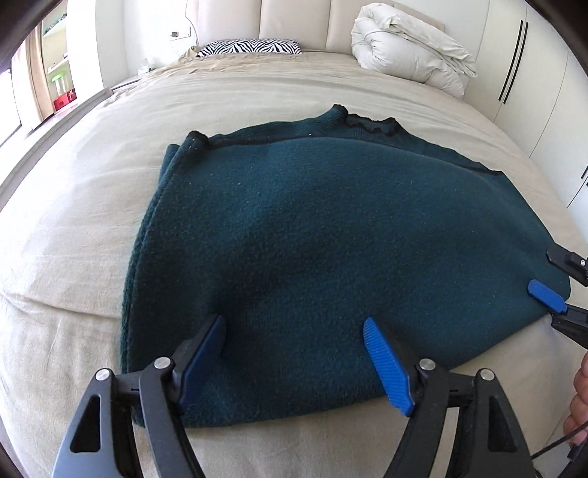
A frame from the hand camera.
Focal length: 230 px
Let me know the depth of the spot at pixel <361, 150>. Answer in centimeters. approx. 20.3 cm
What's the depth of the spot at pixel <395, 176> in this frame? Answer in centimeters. approx. 18.4 cm
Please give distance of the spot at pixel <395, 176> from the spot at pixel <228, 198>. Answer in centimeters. approx. 14.1 cm
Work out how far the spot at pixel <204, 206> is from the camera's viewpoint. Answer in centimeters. approx. 14.9 cm
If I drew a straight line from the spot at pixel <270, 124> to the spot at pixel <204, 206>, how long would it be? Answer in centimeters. approx. 14.8 cm
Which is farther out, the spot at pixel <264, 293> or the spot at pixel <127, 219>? the spot at pixel <127, 219>
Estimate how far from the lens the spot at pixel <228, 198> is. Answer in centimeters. approx. 15.5 cm
